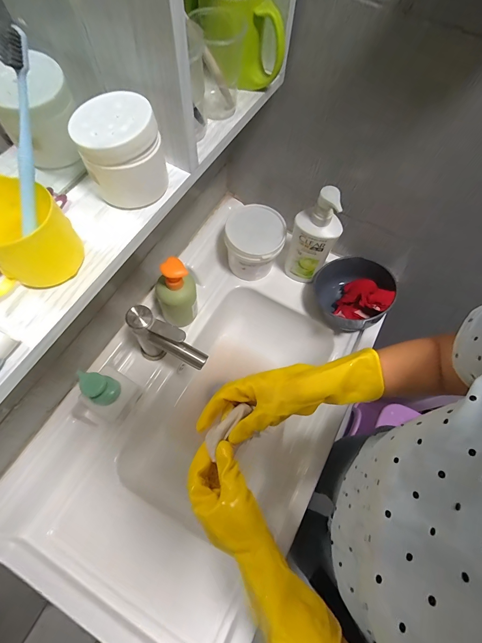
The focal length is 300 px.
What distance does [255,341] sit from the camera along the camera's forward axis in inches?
29.93

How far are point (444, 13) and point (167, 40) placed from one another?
39.1cm

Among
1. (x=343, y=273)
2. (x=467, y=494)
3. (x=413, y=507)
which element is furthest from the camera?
(x=343, y=273)

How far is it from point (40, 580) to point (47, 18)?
2.335 ft

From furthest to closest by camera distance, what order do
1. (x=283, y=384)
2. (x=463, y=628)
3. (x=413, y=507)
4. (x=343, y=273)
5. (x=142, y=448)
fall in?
(x=343, y=273), (x=142, y=448), (x=283, y=384), (x=413, y=507), (x=463, y=628)

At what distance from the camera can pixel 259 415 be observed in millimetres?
371

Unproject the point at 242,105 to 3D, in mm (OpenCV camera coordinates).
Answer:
(2, -290, 410)

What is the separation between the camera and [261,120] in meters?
0.555

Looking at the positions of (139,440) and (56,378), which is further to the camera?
(139,440)

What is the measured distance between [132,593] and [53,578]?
0.402 ft

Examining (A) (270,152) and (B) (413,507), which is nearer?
(B) (413,507)

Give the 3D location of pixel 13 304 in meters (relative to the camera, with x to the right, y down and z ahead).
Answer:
(-0.210, -0.016, 0.281)

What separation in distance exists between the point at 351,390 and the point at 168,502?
0.409 m

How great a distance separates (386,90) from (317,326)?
43.0 centimetres

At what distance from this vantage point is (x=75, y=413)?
543 millimetres

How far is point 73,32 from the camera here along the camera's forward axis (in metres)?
0.283

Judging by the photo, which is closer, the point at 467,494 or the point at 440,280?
the point at 467,494

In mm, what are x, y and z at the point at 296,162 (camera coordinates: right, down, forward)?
(111, -317, 607)

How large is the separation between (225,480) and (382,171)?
58.6 centimetres

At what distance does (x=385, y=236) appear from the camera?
61.7cm

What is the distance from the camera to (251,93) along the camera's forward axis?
1.395 ft

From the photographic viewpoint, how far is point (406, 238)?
603 millimetres

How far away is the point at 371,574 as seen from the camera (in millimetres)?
244
